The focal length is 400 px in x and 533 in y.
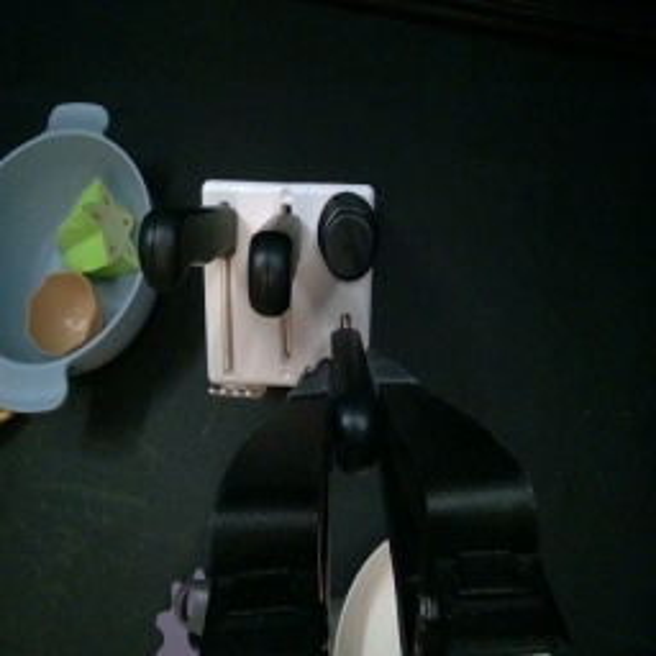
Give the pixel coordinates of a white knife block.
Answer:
[267, 321]

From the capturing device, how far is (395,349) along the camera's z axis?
0.28 m

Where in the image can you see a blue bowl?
[65, 257]
